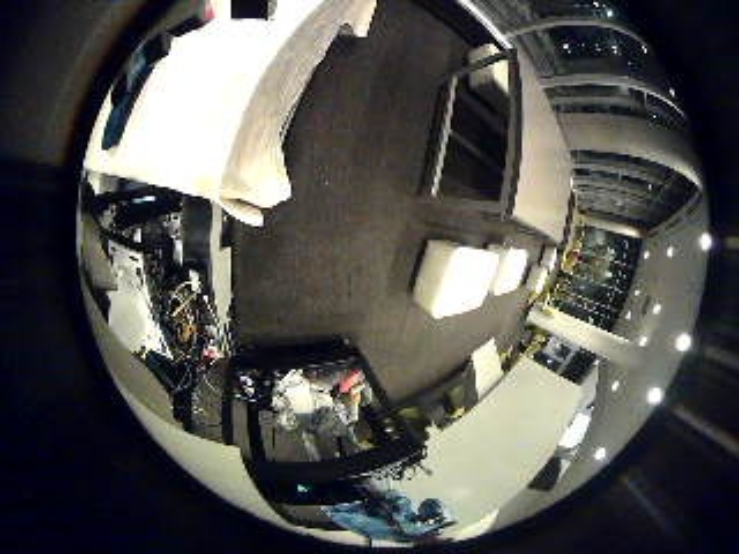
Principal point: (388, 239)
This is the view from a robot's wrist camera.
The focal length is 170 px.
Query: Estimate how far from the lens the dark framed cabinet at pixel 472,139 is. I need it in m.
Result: 1.418 m.
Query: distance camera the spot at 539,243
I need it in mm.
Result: 3259 mm.
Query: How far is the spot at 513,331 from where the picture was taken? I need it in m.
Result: 3.931 m.
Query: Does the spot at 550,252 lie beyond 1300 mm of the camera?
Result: Yes.
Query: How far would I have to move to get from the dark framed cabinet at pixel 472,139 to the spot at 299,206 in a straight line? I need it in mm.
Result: 1523 mm.
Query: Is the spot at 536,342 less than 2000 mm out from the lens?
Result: No.
